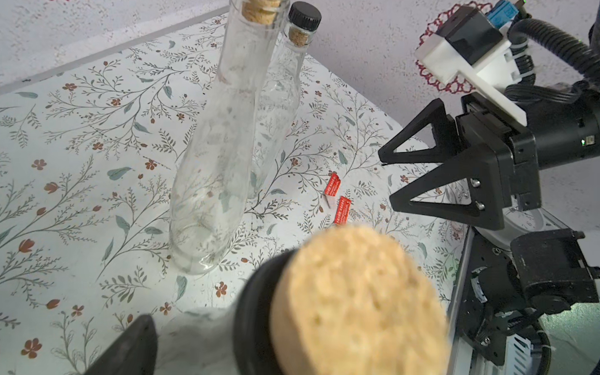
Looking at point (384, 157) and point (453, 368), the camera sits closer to point (384, 157).
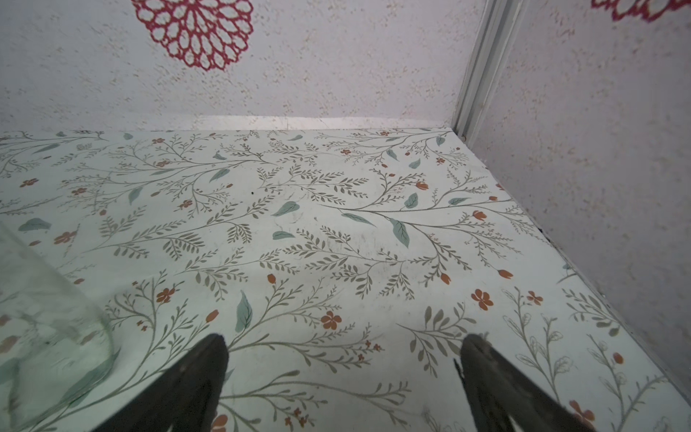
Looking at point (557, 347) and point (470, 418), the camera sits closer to point (470, 418).
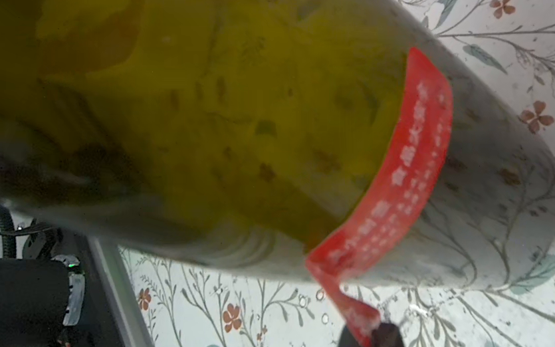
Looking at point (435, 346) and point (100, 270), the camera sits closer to point (435, 346).
